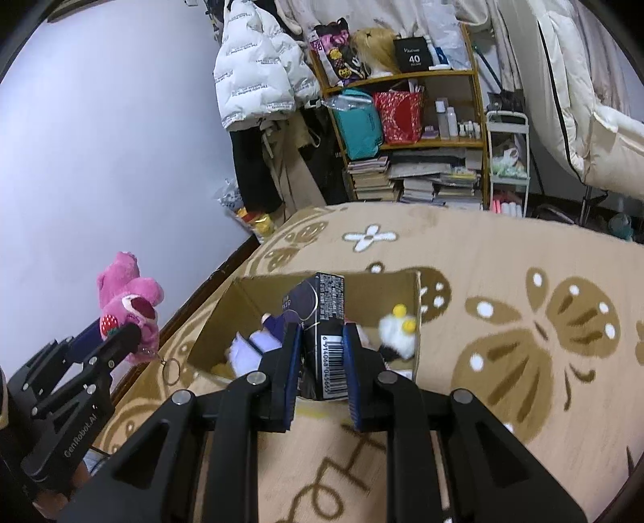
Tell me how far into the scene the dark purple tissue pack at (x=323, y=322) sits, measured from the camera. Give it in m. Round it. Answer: 0.12 m
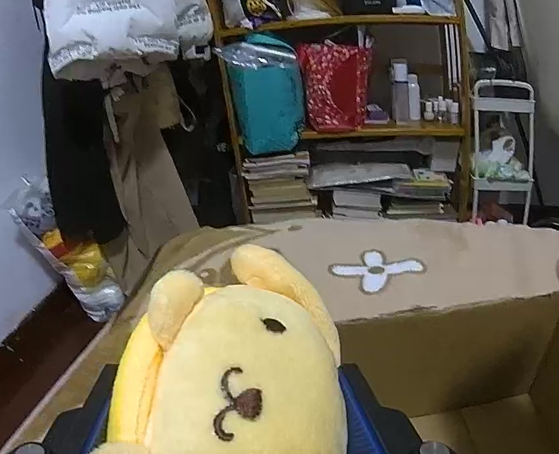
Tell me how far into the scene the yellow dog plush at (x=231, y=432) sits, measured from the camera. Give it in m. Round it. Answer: 0.08 m
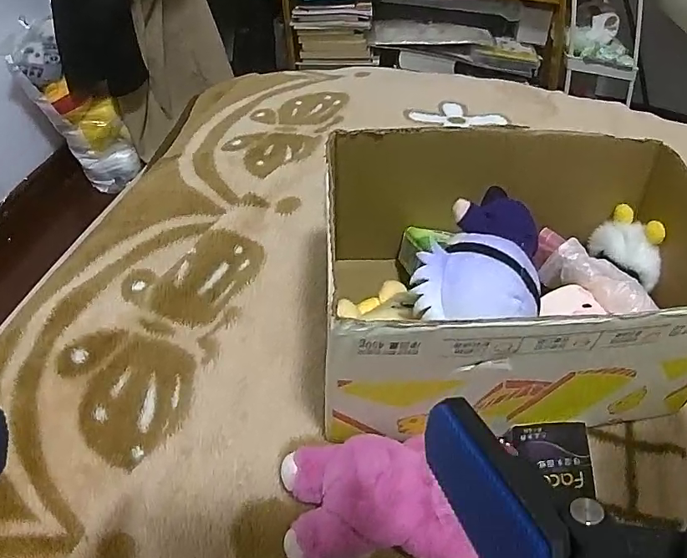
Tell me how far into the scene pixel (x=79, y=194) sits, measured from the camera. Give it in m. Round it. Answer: 1.25 m
